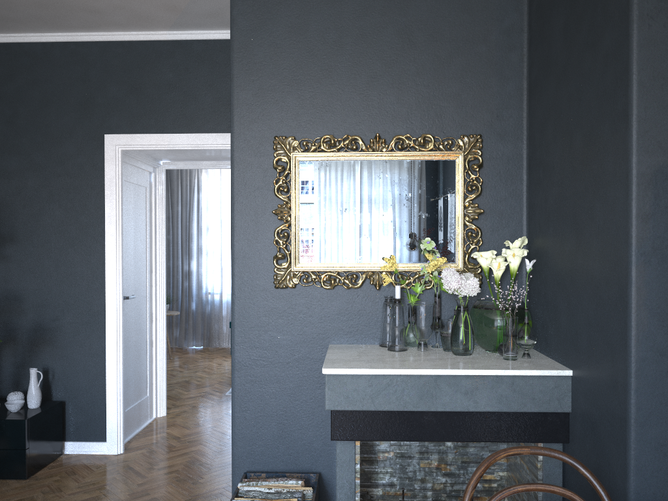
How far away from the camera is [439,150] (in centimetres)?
292

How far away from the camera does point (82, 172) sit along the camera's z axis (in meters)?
4.14

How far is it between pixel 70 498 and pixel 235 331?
1526mm

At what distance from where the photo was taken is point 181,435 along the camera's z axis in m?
4.55

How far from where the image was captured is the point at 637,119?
1.80 meters

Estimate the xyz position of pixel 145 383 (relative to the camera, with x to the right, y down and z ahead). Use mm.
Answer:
(-1578, 1032, 4833)

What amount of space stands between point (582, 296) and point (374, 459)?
1.34m

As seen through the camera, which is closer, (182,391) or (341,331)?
(341,331)

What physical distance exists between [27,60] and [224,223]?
4663 millimetres

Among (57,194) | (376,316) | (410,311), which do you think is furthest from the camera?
(57,194)

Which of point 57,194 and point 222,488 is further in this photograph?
point 57,194

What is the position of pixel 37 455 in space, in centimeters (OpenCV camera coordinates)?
(-193, 128, 377)

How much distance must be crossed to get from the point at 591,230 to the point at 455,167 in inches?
36.2

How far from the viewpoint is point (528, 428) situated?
2.34m

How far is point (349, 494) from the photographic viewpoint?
2.40 m

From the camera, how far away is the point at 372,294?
294cm

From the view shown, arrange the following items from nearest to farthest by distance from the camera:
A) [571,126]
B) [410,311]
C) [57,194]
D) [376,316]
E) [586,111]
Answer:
[586,111], [571,126], [410,311], [376,316], [57,194]

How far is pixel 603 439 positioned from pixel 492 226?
120 cm

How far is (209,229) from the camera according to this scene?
876 centimetres

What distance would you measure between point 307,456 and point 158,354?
2521 millimetres

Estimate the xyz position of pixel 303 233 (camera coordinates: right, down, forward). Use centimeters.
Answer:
(-15, -13, 293)

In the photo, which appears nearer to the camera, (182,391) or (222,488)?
(222,488)

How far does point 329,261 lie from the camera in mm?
2922
